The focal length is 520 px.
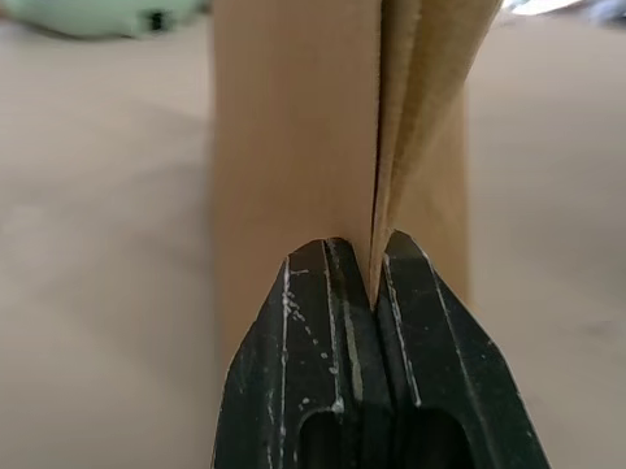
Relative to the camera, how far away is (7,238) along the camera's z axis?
0.198 meters

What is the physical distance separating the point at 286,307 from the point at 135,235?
15.1 cm

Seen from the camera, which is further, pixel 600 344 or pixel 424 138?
pixel 600 344

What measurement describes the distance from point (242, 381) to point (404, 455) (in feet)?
0.068

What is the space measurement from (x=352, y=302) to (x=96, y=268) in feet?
0.465

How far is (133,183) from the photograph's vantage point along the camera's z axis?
0.237 m

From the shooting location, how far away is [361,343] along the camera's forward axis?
6.5 centimetres

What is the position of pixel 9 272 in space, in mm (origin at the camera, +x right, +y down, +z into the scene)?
(-109, 14, 181)

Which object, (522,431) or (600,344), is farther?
(600,344)

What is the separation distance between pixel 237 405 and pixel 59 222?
0.179 meters

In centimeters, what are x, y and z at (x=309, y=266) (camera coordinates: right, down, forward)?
(-0.1, 0.5, 7.4)

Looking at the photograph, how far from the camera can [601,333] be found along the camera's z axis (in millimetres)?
170

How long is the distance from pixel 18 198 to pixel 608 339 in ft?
0.779

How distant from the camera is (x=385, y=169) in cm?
7.0

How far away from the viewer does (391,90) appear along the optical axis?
0.065m

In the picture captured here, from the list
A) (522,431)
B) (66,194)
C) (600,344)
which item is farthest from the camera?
(66,194)

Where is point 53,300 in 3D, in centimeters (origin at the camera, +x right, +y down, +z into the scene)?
(-8.6, 2.2, 16.8)

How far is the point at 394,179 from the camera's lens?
2.80 inches

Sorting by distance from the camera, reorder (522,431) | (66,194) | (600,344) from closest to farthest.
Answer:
1. (522,431)
2. (600,344)
3. (66,194)

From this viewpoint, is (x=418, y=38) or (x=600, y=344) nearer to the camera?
(x=418, y=38)

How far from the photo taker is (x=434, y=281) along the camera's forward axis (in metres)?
0.071

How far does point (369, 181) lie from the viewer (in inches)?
2.80
